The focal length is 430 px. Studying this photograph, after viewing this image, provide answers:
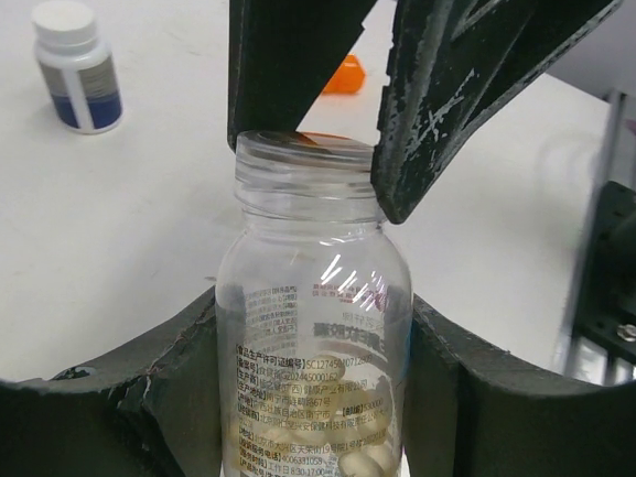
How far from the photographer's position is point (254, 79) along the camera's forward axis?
0.355 feet

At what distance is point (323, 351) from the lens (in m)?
0.095

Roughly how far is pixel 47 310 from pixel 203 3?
394 millimetres

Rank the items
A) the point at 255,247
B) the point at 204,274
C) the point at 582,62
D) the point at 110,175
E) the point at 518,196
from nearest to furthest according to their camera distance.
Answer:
the point at 255,247 < the point at 204,274 < the point at 110,175 < the point at 518,196 < the point at 582,62

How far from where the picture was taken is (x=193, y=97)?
0.401 m

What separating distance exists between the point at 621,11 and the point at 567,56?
0.236 feet

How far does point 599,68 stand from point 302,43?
61.4 centimetres

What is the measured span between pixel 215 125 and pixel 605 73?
519 millimetres

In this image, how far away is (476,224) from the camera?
1.239 feet

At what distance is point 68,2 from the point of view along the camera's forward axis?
0.990ft

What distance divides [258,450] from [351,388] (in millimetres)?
27

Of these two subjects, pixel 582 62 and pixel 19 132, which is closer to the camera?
pixel 19 132

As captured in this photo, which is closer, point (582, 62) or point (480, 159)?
point (480, 159)

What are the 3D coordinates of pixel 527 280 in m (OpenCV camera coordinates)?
(0.171, 0.034, 0.353)

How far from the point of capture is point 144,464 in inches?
2.72

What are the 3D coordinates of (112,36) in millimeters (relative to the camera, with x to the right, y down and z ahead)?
(-206, -203, 430)

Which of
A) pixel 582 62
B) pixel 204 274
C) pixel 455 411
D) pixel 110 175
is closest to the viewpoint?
pixel 455 411

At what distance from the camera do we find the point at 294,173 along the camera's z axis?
0.293 ft

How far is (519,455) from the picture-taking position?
55 millimetres

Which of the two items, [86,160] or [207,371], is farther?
[86,160]

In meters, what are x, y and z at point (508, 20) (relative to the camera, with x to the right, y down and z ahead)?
(0.041, -0.047, 0.092)

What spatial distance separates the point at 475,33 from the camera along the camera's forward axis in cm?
8.3

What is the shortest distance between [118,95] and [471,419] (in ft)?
1.208
